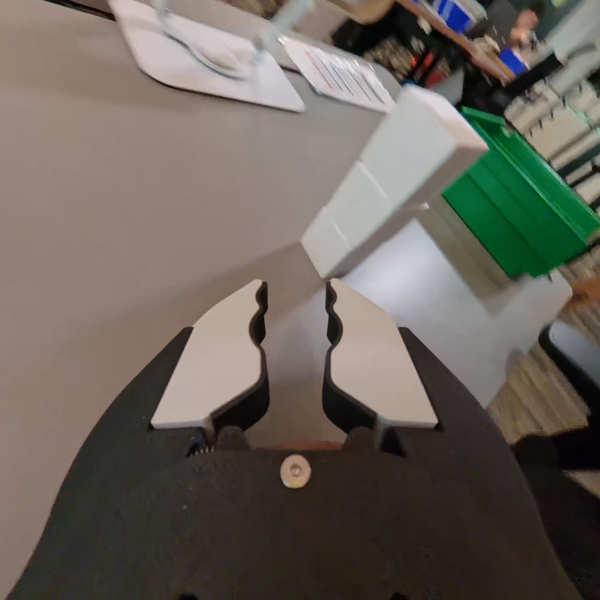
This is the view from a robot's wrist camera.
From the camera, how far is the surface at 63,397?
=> Looks like 0.135 m.
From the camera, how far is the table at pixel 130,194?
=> Looks like 0.206 m.
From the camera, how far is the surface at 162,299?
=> Looks like 0.180 m.
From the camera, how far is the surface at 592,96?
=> Looks like 3.934 m.
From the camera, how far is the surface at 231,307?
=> Looks like 0.103 m.
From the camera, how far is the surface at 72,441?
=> Looks like 0.130 m.
